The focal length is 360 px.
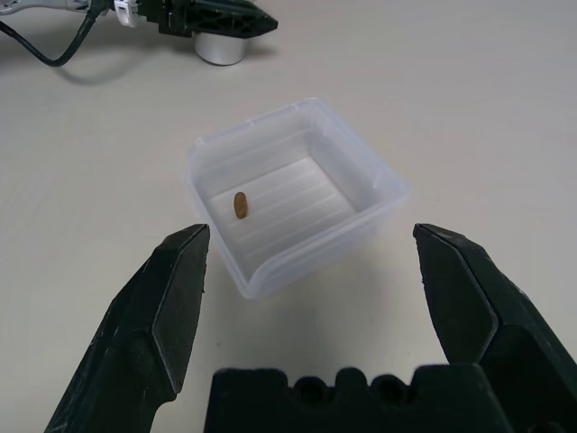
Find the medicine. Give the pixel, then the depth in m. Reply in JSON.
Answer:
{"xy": [241, 204], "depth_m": 0.243}

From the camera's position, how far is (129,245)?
0.244 m

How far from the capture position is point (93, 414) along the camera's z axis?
6.1 cm

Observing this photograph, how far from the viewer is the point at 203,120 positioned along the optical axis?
326 mm

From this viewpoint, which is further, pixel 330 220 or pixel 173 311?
pixel 330 220

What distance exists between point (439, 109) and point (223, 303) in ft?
0.868

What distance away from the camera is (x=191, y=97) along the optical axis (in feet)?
1.144

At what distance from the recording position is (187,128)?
320 mm

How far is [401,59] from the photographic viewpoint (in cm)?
38.4

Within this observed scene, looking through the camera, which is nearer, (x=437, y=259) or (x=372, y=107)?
(x=437, y=259)

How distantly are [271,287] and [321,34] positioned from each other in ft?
1.099

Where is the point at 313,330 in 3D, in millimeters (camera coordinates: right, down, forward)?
(19, 66, 205)

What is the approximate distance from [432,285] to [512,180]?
0.218 meters

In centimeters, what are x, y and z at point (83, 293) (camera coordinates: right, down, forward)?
(-12.4, 4.8, 22.3)

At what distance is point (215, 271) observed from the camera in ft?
0.759

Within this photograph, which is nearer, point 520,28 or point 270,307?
point 270,307

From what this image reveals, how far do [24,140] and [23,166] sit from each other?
0.123 feet

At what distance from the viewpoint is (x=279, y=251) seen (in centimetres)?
23.6
